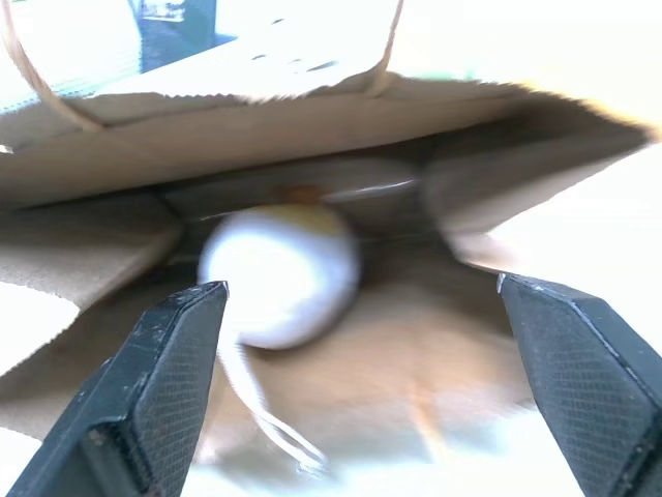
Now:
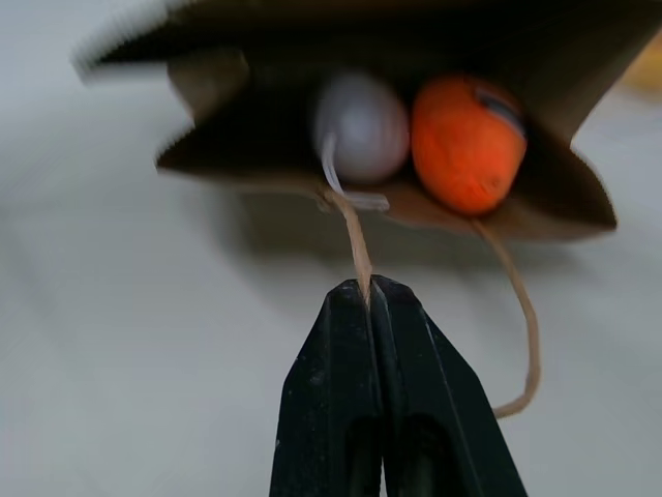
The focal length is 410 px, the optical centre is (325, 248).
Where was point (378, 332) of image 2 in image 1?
on the gripper
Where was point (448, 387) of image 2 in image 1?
on the gripper
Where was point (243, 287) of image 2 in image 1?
out of view
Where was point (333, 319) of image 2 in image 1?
on the gripper
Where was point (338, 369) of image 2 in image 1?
on the gripper
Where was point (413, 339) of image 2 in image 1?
on the gripper
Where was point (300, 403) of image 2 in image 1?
on the gripper
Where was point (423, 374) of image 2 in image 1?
on the gripper
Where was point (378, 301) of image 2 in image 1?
on the gripper
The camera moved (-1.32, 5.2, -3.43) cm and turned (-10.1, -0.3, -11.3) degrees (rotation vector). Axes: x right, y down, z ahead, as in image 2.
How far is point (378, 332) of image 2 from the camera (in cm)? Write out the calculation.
Match in image 1: it moves with the camera, so can't triangulate
Estimated depth ≈ 7.2 cm
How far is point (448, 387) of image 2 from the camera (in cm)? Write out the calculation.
Match in image 1: it moves with the camera, so can't triangulate
Estimated depth ≈ 6.1 cm
